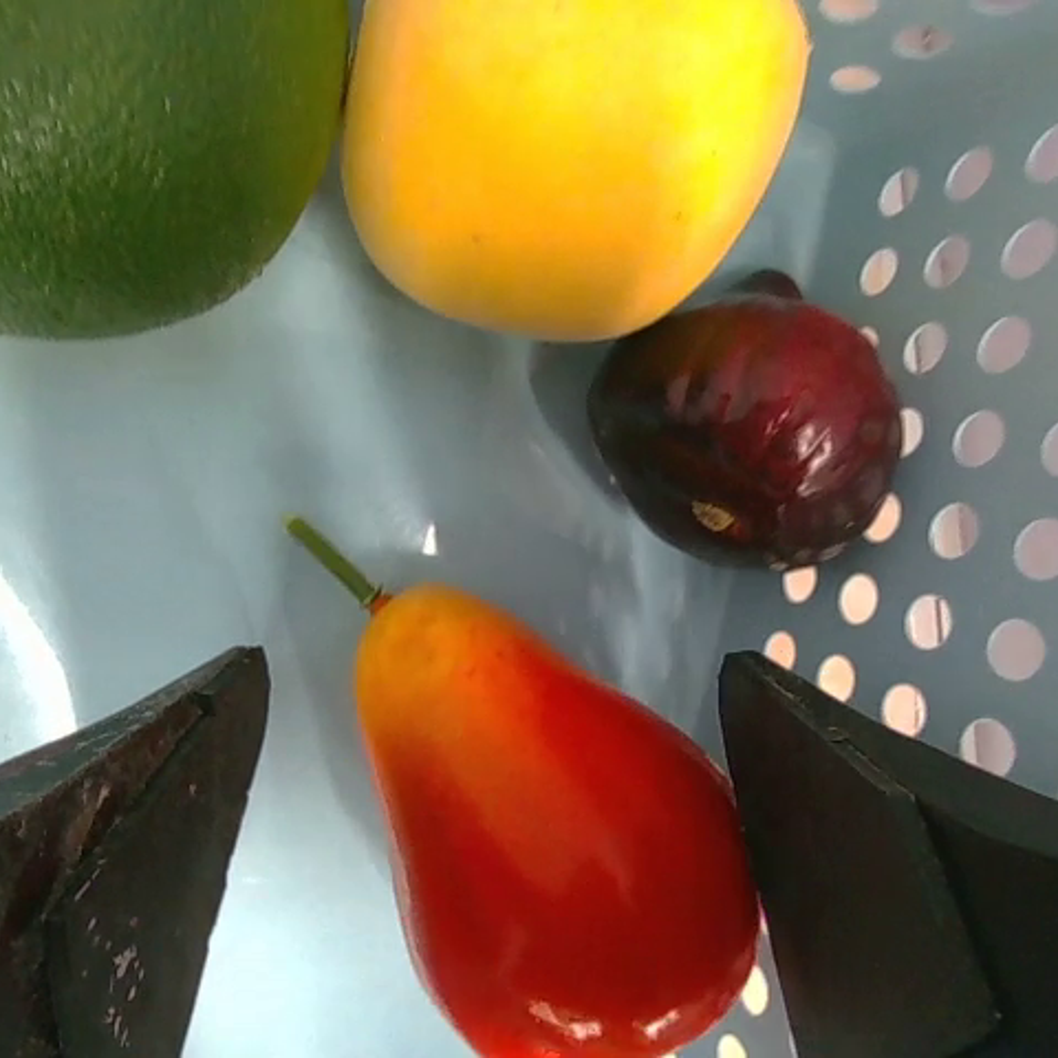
<question>Point to a yellow fruit, then give the depth in metres.</question>
<answer>column 574, row 144, 0.10 m</answer>
<question>Do you see a red-orange pear anywhere? Return a boolean.</question>
<answer>True</answer>
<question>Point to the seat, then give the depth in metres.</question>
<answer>This photo doesn't show any seat.</answer>
